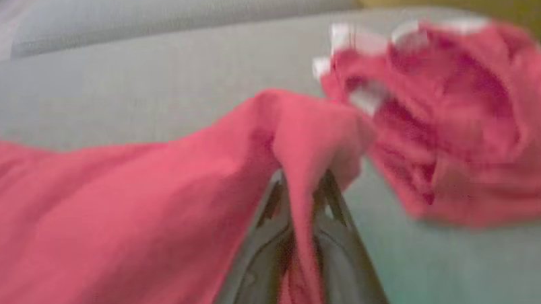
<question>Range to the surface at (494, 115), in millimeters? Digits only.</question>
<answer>165</answer>
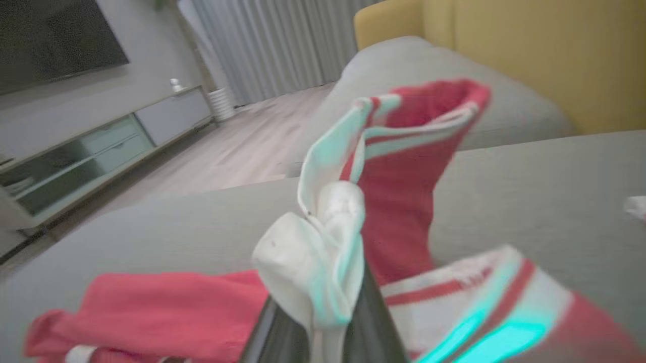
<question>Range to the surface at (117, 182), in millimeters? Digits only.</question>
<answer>2167</answer>
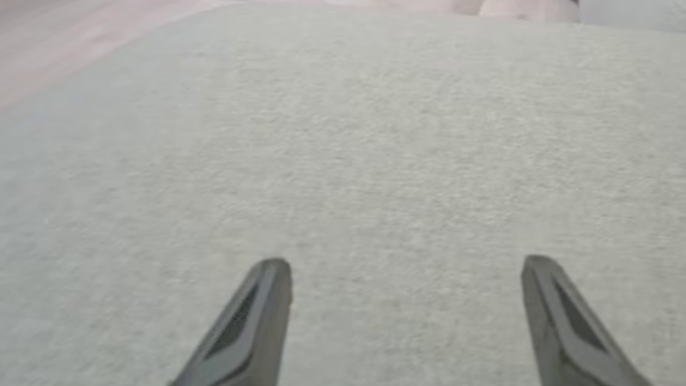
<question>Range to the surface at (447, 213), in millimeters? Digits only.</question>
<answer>230</answer>
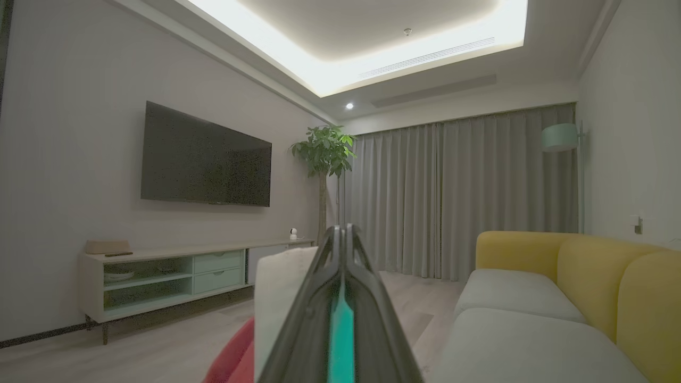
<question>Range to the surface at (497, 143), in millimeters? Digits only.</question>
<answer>3067</answer>
